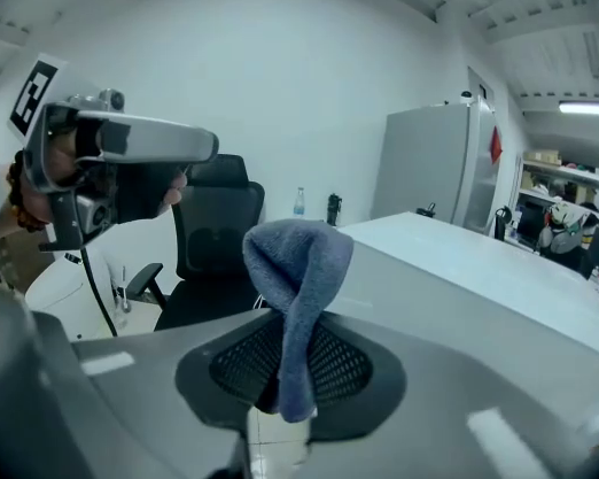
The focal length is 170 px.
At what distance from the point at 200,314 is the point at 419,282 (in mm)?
869

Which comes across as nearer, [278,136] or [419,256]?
[419,256]

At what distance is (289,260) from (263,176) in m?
0.964

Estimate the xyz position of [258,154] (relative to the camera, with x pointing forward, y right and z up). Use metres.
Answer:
(0.905, -0.234, 0.484)

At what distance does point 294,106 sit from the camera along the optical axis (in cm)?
82.5

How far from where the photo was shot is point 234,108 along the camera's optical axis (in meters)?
0.778

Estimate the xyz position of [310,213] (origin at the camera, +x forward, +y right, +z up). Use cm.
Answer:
(109.9, 7.0, 16.9)

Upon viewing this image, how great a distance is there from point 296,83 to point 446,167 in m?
0.907

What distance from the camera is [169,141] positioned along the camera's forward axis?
83mm

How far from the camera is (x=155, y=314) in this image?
112.3 cm

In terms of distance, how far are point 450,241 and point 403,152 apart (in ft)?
2.644

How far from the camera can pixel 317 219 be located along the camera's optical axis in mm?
1125

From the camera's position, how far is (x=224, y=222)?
0.907 m

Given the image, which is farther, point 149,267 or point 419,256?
point 149,267

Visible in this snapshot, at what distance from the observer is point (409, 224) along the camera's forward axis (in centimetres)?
29.3

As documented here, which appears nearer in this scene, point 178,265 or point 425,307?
point 425,307

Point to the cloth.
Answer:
[297,278]

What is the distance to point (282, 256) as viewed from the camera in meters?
0.099
